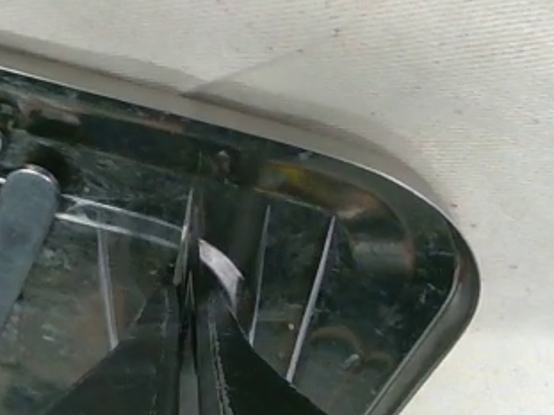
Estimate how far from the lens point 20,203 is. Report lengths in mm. 134mm.
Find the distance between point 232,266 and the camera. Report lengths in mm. 144mm.
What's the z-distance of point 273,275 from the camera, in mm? 145mm.
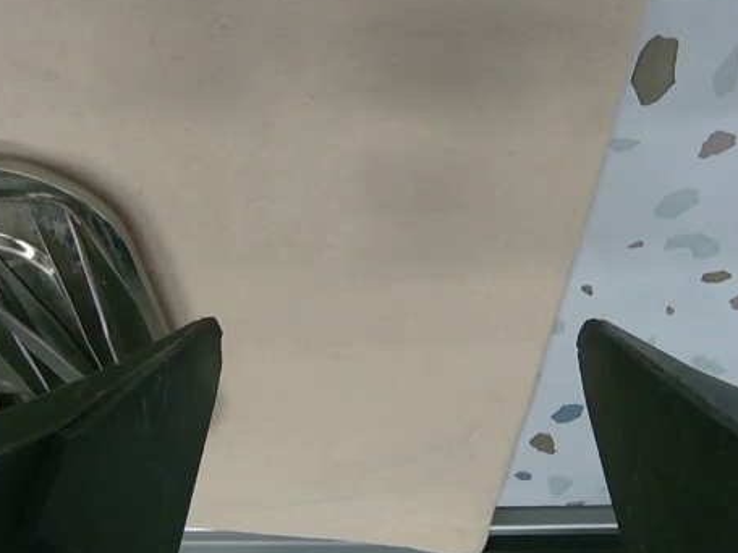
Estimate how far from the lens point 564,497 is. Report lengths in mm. 338mm.
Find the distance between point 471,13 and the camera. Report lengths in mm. 163mm.
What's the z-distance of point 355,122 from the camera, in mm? 187mm.
